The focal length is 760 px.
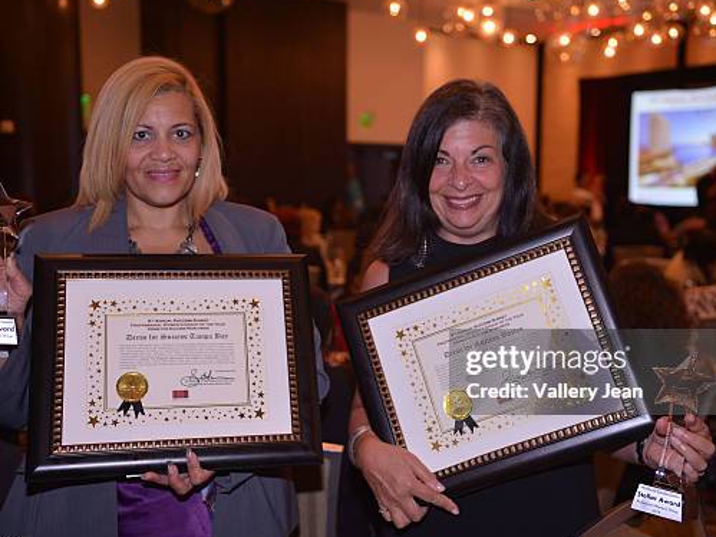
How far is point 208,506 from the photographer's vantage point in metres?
1.94

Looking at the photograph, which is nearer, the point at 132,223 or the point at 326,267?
the point at 132,223

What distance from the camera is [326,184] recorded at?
13853mm

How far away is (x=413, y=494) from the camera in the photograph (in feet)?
5.63

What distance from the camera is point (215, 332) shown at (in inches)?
70.3

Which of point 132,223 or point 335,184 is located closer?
point 132,223

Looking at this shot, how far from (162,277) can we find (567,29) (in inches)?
557

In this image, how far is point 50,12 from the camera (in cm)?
847

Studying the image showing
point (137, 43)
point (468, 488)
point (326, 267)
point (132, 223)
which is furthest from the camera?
point (137, 43)

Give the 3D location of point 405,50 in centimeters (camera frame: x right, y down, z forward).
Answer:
(91, -419, 1461)

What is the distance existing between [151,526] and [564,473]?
1.04 m

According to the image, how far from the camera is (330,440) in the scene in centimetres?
312

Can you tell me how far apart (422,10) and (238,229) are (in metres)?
13.2

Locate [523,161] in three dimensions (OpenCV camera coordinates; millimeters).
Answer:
(430, -278, 1968)

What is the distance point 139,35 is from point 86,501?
1160 cm

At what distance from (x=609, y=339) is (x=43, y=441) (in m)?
1.25

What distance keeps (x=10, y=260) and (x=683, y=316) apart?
3219mm

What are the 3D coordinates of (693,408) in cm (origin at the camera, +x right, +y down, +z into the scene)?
(72, 30, 160)

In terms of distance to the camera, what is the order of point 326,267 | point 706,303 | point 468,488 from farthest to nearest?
point 326,267, point 706,303, point 468,488

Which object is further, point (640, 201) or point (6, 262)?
point (640, 201)

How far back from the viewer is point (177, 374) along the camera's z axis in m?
1.75

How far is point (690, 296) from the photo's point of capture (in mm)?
4630

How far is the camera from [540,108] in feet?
58.5
